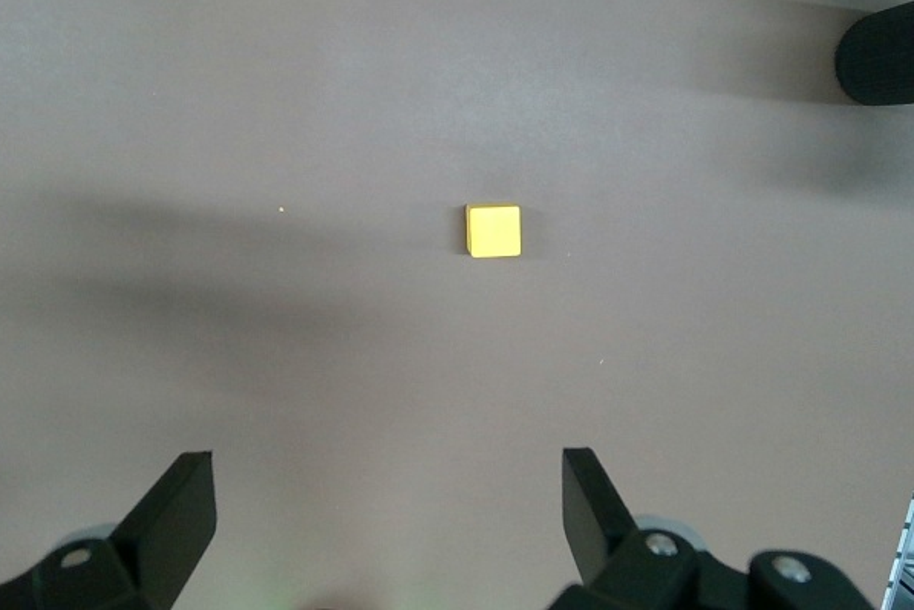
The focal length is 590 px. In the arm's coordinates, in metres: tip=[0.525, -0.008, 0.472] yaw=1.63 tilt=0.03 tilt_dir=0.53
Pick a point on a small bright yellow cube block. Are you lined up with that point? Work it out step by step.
Small bright yellow cube block: at (493, 235)
Where the gripper would land: (407, 238)
Gap right in the image ≈ 0.085 m
Gap up in the image ≈ 0.008 m
Image right, in the arm's axes = (cos(yaw), sin(yaw)) = (cos(1.63), sin(1.63)) = (-0.059, 0.998)
Image up, in the arm's axes = (-sin(yaw), cos(yaw)) = (-0.998, -0.059)
Move = gap right · image right + gap up · image up = 0.085 · (-0.059, 0.998) + 0.008 · (-0.998, -0.059) = (-0.013, 0.084) m
Goal = tip + move = (0.525, -0.008) + (-0.013, 0.084) = (0.512, 0.076) m
Length of the move = √((-0.013)² + 0.084²) = 0.085 m
Lined up (within 0.02 m)? 0.085 ≥ 0.02, so no
